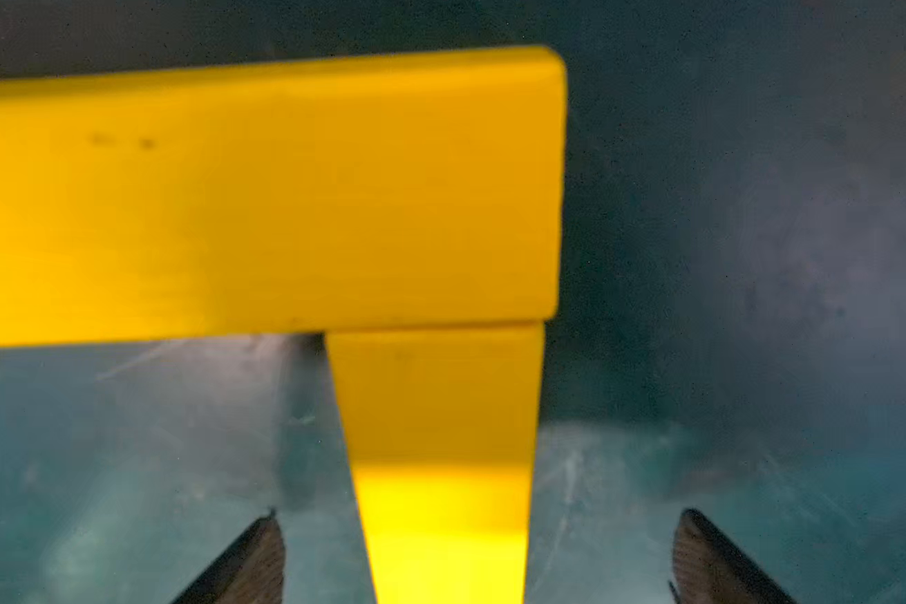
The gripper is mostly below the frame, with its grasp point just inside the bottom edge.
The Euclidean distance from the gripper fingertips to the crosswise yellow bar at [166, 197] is 8.2 cm.
